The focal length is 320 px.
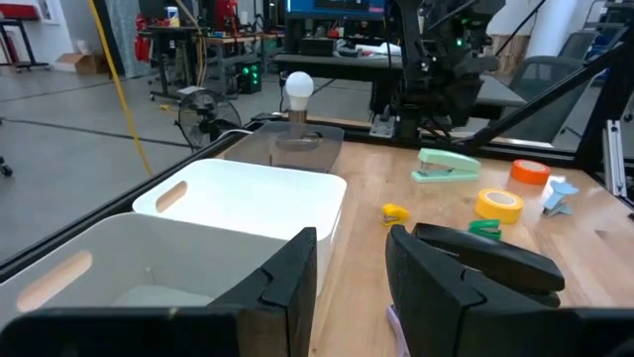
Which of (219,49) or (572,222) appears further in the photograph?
(219,49)

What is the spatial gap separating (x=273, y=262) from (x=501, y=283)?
0.315 metres

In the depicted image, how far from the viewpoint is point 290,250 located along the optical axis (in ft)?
0.282

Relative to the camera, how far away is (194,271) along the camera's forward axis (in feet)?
0.984

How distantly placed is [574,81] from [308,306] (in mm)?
723

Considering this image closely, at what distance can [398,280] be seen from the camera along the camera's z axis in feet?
0.302

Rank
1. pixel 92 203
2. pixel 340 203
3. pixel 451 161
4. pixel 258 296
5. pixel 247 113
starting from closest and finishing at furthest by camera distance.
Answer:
pixel 258 296, pixel 340 203, pixel 451 161, pixel 92 203, pixel 247 113

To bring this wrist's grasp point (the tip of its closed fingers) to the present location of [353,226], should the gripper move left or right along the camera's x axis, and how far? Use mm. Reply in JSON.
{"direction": "right", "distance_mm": 35}

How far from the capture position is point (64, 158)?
261.9 cm

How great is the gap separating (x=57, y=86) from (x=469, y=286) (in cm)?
648.6

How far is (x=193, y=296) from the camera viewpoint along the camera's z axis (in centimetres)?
31.0

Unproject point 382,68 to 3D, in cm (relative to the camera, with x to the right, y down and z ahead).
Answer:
(19.1, -34.0, 96.6)

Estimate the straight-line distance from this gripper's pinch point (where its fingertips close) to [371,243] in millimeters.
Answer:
297

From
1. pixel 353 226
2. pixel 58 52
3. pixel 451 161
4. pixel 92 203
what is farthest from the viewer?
pixel 58 52

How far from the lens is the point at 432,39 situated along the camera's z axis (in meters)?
0.525

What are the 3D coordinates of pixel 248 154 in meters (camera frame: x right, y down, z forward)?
(-0.111, -0.043, 0.498)

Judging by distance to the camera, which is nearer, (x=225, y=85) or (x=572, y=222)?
(x=572, y=222)

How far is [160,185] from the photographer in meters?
0.341

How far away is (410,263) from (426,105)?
2.154 feet

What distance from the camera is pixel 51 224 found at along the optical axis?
180.4 cm

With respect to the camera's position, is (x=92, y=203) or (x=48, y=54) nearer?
(x=92, y=203)

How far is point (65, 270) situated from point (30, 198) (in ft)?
8.000

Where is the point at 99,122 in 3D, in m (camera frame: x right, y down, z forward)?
(-2.392, -0.644, 3.456)

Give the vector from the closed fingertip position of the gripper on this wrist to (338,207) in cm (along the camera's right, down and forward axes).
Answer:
(0.8, 0.7, 20.8)

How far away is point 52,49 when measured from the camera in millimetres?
5508

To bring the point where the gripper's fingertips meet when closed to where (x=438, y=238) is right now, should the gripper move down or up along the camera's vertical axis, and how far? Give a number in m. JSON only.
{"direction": "down", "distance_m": 0.038}

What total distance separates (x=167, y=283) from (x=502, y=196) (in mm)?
450
